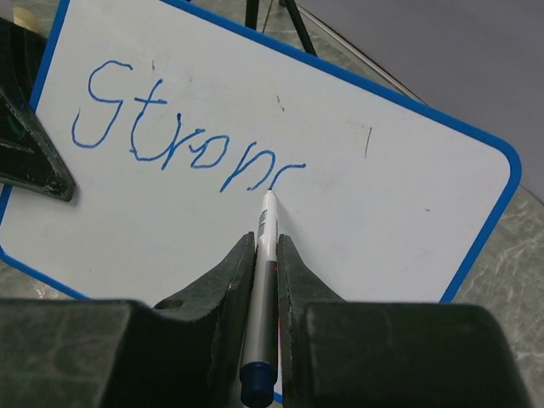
Estimate how far from the lens the spot at pixel column 393, row 179 is. [mm] Just the number.
202
Estimate how far from the lens the spot at pixel column 260, row 93 is. [mm] Just the number.
201
Estimate how far from the lens the spot at pixel column 85, row 121 is. [mm] Just the number.
216
Estimate how far from the lens the spot at pixel column 204, row 155 is. [mm] Just the number.
215
Estimate how far from the lens the spot at pixel column 78, row 205 is. [mm] Just the number.
225
Estimate how far from the lens the spot at pixel column 450, row 213 is. [mm] Just the number.
201
How far off is the spot at pixel column 522, row 130 from whoever took this picture in mm? Just the number.
546
